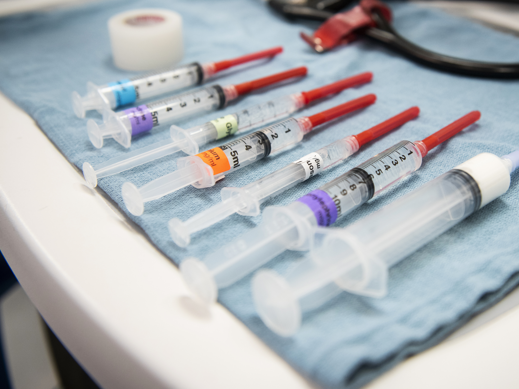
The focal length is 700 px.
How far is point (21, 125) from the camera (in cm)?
36.6
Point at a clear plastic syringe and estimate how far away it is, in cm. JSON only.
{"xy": [311, 213], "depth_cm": 29.5}
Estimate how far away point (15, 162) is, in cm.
33.6
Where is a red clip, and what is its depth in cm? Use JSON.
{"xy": [346, 24], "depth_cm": 44.7}
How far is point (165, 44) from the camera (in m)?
0.43
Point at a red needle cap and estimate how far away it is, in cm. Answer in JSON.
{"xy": [269, 80], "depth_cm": 40.5}
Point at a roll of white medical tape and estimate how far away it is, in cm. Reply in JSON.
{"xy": [146, 39], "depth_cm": 41.7}
